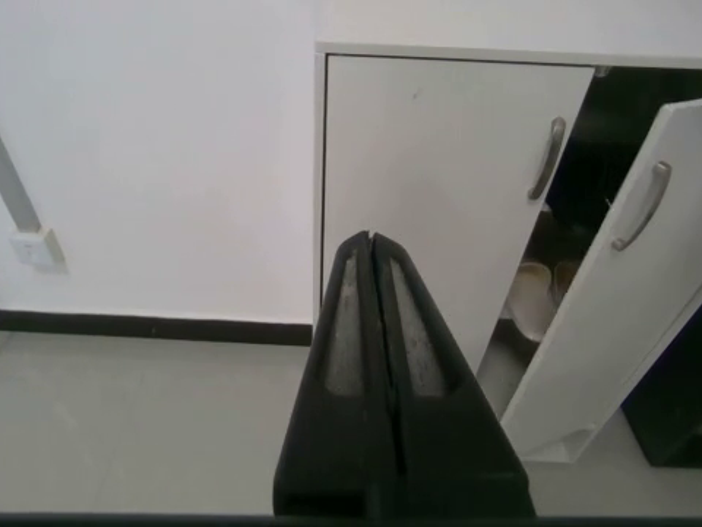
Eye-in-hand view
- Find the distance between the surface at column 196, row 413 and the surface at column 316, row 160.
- ~59.5 centimetres
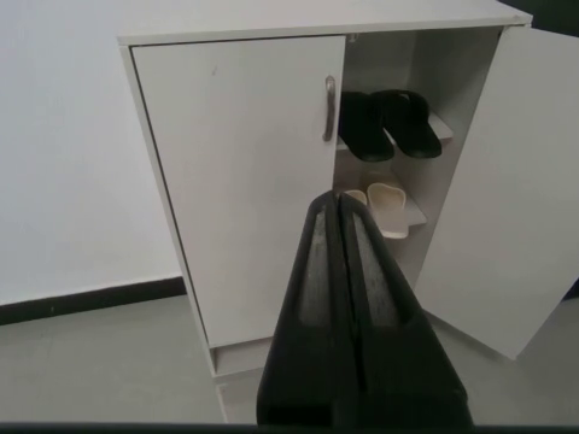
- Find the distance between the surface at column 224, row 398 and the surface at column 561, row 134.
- ~70.5 centimetres
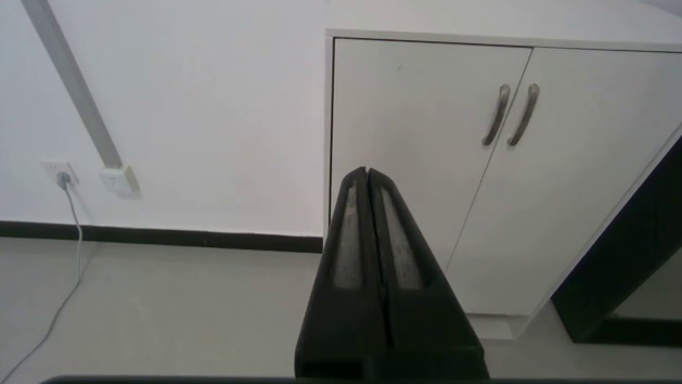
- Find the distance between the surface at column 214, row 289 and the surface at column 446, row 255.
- ~56.7 centimetres
